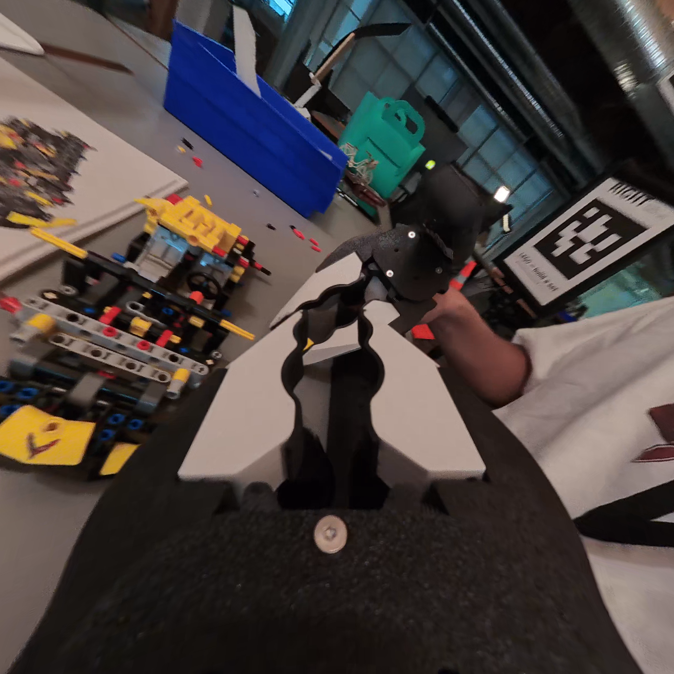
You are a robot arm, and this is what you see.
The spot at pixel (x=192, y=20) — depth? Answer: 3472 millimetres
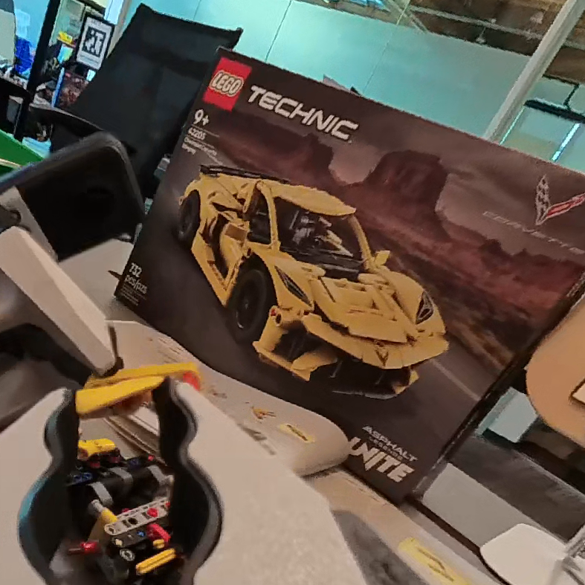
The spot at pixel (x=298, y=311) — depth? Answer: 578 millimetres
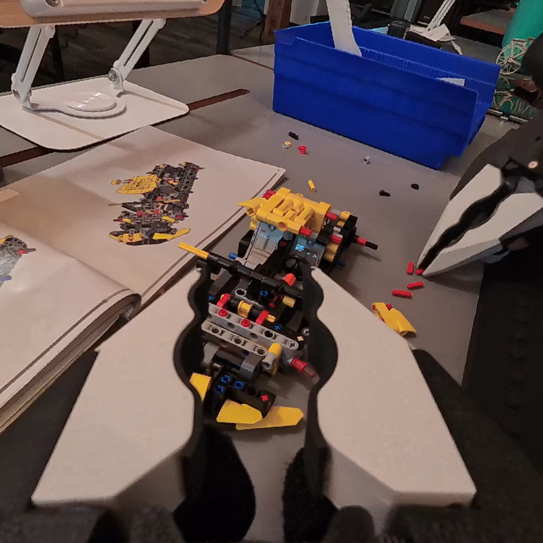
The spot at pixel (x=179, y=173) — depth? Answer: 427 millimetres
